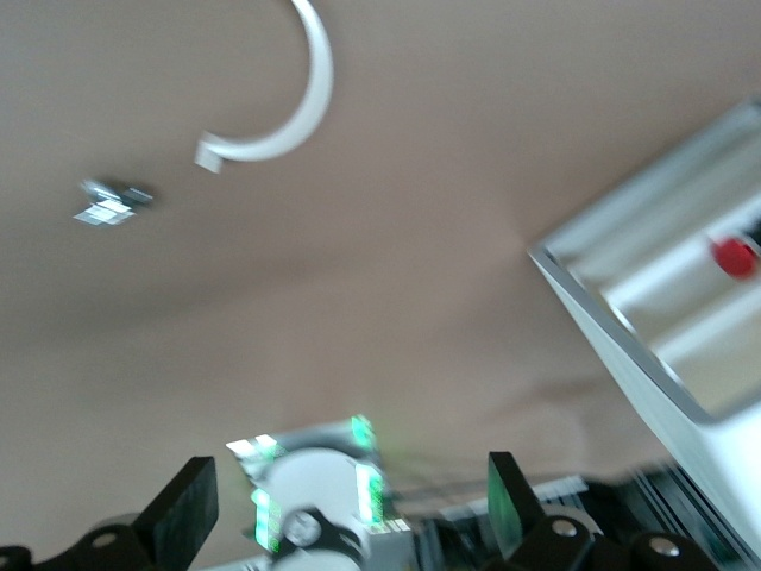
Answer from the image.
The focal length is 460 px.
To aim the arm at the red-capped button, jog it twenty-nine centimetres to the right and seven centimetres up.
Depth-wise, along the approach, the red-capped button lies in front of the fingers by twenty-one centimetres.
